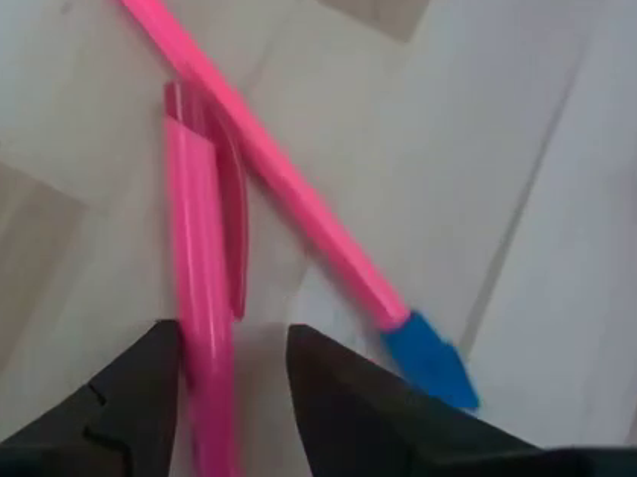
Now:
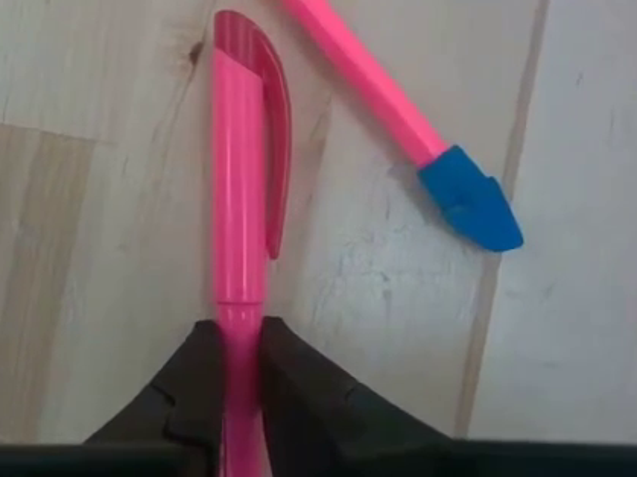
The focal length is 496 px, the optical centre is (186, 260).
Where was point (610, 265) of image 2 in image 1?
hidden
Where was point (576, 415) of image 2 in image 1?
out of view
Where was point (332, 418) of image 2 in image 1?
on the gripper
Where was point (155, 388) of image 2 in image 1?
on the gripper
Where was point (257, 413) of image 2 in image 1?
on the gripper
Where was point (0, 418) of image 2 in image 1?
out of view
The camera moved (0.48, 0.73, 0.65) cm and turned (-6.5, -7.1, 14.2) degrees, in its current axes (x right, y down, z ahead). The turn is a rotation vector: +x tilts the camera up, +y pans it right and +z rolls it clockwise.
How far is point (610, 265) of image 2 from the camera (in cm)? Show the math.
Match in image 1: hidden, so can't triangulate
Depth by eye: about 9.2 cm
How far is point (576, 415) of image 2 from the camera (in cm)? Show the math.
Match in image 1: out of view, so can't triangulate
Depth by eye: about 9.2 cm
